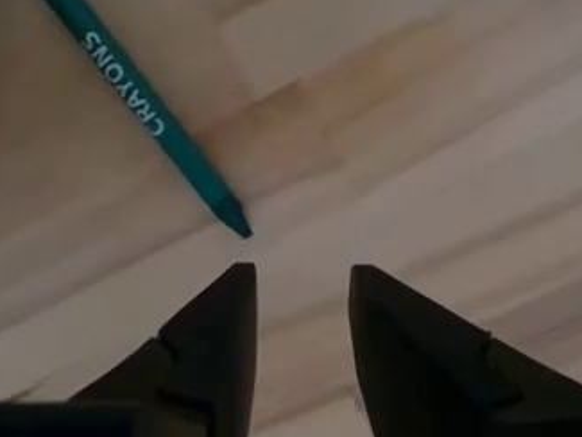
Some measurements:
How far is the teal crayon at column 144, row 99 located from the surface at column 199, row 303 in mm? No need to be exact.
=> 83
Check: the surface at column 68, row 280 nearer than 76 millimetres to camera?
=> no
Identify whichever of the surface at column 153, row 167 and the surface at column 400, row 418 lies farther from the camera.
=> surface at column 153, row 167
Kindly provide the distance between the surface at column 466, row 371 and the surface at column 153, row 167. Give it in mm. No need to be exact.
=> 115
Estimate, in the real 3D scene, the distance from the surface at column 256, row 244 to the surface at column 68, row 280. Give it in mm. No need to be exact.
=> 58
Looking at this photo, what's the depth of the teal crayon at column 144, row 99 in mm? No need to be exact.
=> 152
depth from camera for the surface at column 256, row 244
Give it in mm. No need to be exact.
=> 171
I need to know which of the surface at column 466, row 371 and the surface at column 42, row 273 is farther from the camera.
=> surface at column 42, row 273
